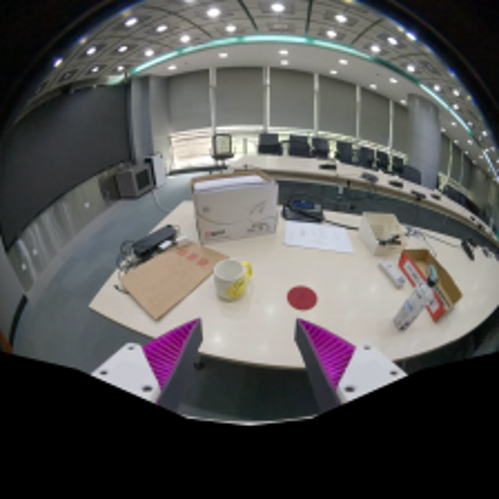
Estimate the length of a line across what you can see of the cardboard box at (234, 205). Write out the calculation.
Real span ≈ 29.4 cm
Opposite edges: (197, 211), (274, 200)
Span in the image = √((274 - 197)² + (211 - 200)²) = 78 px
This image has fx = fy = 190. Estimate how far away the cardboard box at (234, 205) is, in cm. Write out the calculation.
Distance = focal length × real span / span in the image = 190 × 29.4 / 78 = 71.6 cm
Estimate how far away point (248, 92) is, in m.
3.871
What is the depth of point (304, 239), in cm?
79.4
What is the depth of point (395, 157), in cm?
447.4
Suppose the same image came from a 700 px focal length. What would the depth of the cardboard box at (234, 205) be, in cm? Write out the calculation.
Distance = focal length × real span / span in the image = 700 × 29.4 / 78 = 263.8 cm
